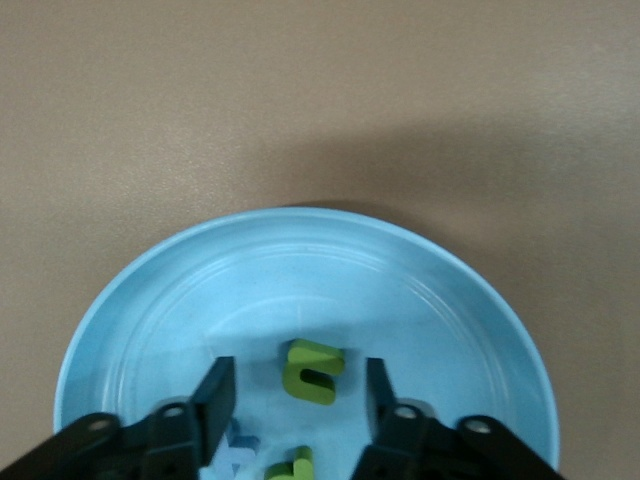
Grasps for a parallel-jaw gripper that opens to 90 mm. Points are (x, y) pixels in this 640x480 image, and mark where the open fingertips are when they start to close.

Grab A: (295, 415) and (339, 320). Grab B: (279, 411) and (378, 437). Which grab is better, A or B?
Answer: A

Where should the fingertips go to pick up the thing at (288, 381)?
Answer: [[260, 354], [363, 381]]

